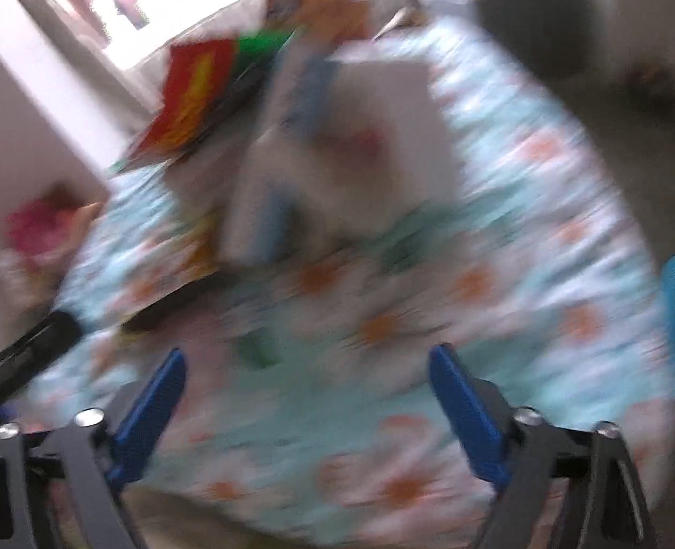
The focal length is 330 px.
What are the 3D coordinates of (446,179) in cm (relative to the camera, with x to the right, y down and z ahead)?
(7.2, -6.1, 20.0)

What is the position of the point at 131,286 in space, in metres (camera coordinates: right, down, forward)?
(-0.198, 0.013, 0.276)

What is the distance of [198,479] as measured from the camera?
158 millimetres

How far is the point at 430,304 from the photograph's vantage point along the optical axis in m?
0.170

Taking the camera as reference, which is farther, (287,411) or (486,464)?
(287,411)

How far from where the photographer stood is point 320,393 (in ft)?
0.529

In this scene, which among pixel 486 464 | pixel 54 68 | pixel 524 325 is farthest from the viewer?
pixel 54 68

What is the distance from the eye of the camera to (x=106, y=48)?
3.377ft

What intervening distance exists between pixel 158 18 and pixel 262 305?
8.123 feet

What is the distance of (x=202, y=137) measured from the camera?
0.250 meters

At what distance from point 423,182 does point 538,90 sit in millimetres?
193

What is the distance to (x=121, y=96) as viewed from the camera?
109.1 cm

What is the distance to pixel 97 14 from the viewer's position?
3.167 feet

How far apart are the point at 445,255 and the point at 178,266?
0.696ft

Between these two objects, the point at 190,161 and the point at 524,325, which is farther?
the point at 190,161

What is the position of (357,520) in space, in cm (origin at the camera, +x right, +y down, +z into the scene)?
(1.3, 11.9, 12.8)

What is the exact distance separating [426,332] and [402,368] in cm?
2.2

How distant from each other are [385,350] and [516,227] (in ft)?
0.348

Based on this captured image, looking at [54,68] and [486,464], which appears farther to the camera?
[54,68]

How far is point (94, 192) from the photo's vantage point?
1.011 m

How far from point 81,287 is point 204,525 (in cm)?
33.9

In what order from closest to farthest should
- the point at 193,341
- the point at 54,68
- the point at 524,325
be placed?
the point at 524,325
the point at 193,341
the point at 54,68

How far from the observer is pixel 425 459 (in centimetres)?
12.9
